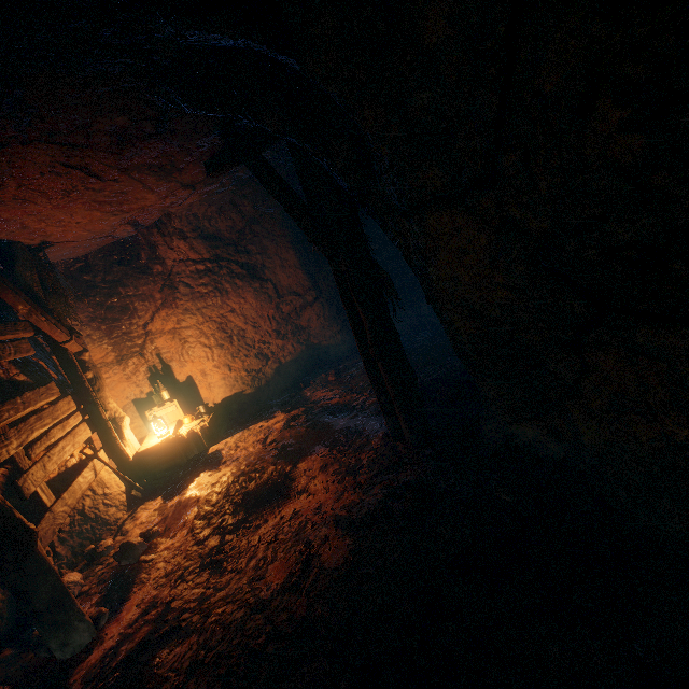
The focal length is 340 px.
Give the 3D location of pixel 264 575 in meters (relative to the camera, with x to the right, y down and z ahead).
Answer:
(-0.79, 2.27, 3.38)

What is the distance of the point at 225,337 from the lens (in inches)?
322

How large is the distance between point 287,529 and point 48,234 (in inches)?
226

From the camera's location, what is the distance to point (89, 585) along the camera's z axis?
13.8ft

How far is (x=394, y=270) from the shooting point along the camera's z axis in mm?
9633

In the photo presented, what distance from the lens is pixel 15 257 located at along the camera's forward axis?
204 inches

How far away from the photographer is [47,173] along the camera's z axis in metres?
3.75

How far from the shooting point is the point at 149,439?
22.0 feet

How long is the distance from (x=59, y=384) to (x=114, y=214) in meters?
2.94

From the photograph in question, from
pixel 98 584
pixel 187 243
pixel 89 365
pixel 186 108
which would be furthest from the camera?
pixel 187 243

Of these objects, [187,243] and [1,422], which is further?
[187,243]

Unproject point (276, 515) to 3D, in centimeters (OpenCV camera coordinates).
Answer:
(-85, 212, 428)

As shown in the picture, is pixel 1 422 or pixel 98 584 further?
pixel 98 584

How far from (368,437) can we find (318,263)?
513 centimetres

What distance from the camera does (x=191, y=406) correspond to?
27.3ft

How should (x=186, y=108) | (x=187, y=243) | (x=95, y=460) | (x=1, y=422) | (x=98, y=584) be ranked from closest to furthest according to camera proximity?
(x=186, y=108), (x=1, y=422), (x=98, y=584), (x=95, y=460), (x=187, y=243)

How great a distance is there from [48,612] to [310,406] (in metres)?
4.46

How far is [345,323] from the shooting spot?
31.0 ft

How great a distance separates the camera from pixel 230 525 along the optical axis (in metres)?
4.32

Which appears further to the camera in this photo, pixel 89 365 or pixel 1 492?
pixel 89 365

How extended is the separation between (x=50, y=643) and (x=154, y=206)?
588cm

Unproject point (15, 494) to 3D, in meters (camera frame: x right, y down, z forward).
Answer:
(-4.18, 1.91, 4.38)

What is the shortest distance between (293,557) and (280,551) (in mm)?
263
